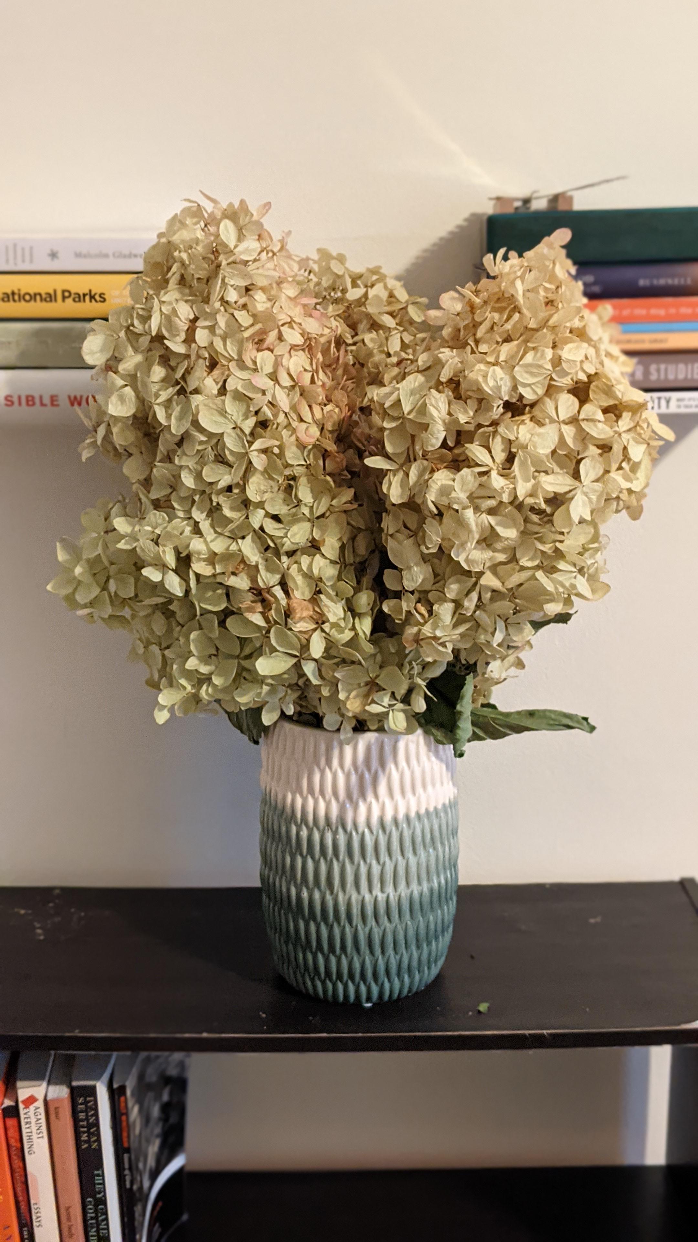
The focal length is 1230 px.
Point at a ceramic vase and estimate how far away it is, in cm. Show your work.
Position in the image: (356, 860)
Endpoints: (352, 738), (366, 1004)
Size in pixels = √((366 - 352)² + (1004 - 738)²) = 266 px
Real size ≈ 16.9 cm
Depth = focal length × real size / size in pixels = 1230 × 16.9 / 266 = 78.1 cm
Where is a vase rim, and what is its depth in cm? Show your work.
Position in the image: (354, 735)
Endpoints: (269, 728), (449, 745)
Size in pixels = √((449 - 269)² + (745 - 728)²) = 181 px
Real size ≈ 11.3 cm
Depth = focal length × real size / size in pixels = 1230 × 11.3 / 181 = 76.8 cm
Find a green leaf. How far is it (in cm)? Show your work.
Position in the image: (522, 722)
Endpoints: (472, 723), (594, 724)
Size in pixels = √((594 - 472)² + (724 - 723)²) = 122 px
Real size ≈ 7.8 cm
Depth = focal length × real size / size in pixels = 1230 × 7.8 / 122 = 78.6 cm
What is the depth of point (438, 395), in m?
0.658
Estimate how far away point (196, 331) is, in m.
0.678
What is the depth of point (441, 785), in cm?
79.8
